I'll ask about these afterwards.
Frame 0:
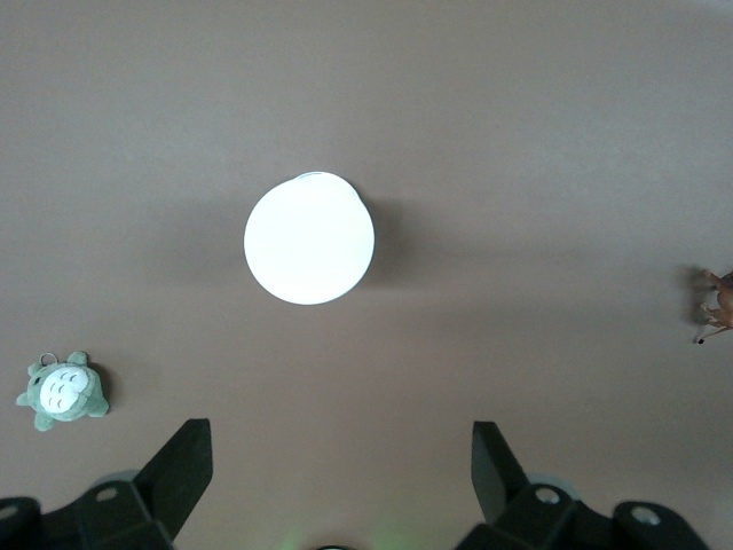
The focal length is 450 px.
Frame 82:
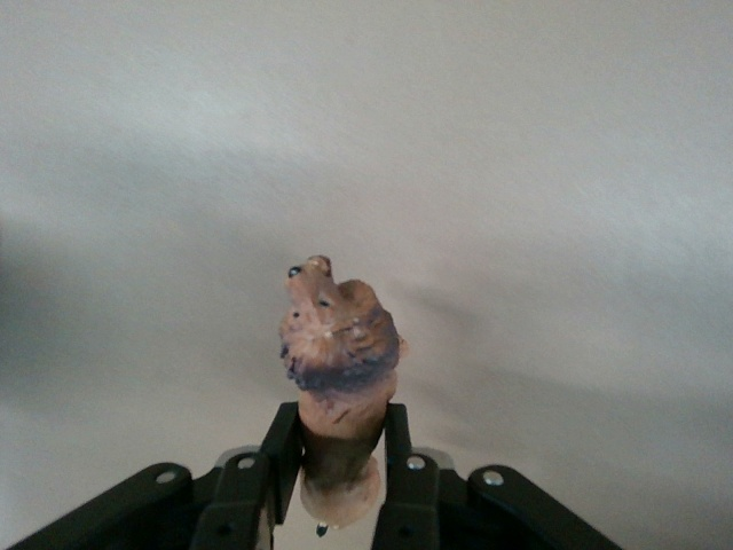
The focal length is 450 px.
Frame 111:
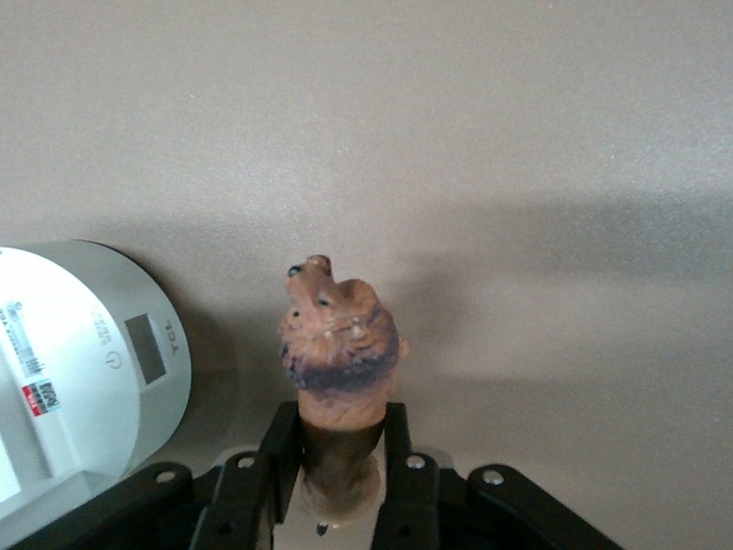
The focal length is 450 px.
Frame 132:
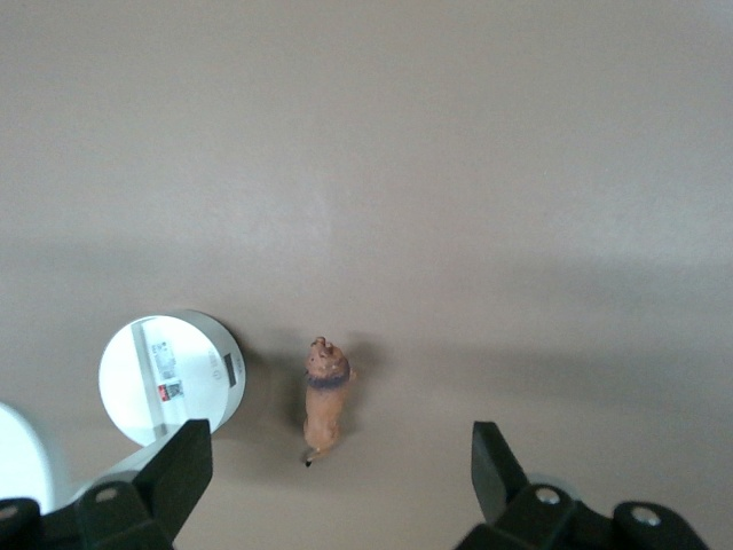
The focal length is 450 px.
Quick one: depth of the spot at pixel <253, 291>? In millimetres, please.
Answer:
396 mm
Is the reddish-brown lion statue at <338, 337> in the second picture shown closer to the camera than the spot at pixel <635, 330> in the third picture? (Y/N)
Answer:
Y
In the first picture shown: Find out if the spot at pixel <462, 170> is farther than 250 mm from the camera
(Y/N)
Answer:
Y
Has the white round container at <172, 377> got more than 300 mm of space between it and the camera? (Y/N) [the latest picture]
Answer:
Y
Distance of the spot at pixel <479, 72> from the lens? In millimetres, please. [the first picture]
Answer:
585 mm
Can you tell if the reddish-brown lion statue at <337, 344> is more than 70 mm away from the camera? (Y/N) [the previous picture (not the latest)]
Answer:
Y
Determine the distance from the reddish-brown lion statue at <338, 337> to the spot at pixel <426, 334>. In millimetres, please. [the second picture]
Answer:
137 mm
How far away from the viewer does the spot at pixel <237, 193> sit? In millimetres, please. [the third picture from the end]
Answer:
242 mm
